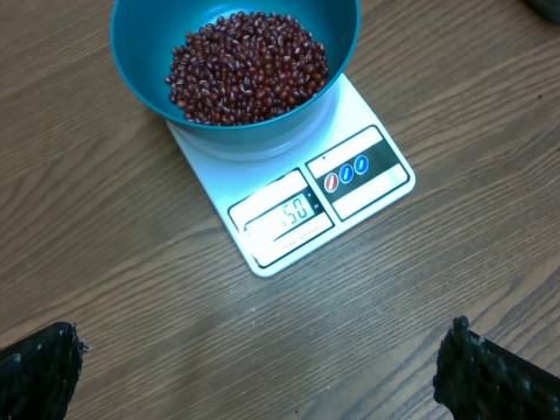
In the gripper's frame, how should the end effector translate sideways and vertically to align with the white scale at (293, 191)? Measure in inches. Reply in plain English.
To center the white scale at (293, 191) on the tool axis, the gripper moves 0.9 inches right and 1.9 inches down.

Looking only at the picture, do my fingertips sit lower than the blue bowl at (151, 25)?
Yes.

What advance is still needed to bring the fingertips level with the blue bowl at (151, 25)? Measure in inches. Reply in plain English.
In the pointing direction, the distance still to close between the jaws and the blue bowl is 9.9 inches.

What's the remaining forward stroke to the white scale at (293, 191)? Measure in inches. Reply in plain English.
In the gripper's forward direction, the gap from the tips to the white scale measures 8.3 inches.

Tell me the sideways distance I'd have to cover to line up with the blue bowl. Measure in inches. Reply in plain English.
I need to move sideways to line up with the blue bowl, and the move is 3.4 inches left.

